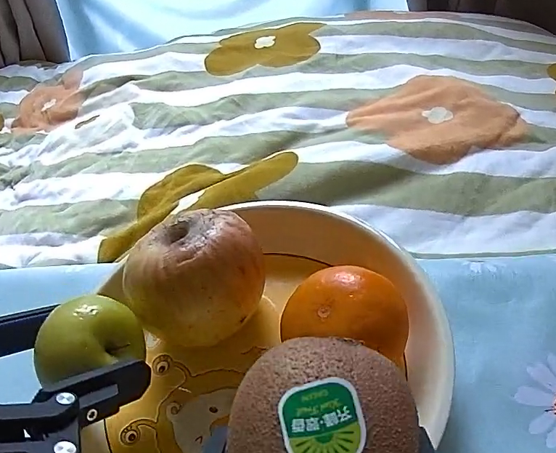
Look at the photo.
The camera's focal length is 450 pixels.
Taking depth into account, pixel (120, 206) and pixel (116, 149) are eighteen centimetres apart.
The estimated depth of pixel (116, 149) from the camera is eighty-one centimetres.
The camera sees pixel (120, 206) at a depth of sixty-eight centimetres.
Measured from the camera, pixel (443, 190) is fifty-six centimetres away.
Straight-line distance, pixel (62, 235) to pixel (122, 14): one hundred three centimetres.
Relative to the camera, pixel (62, 235) sits at a depth of sixty-seven centimetres.
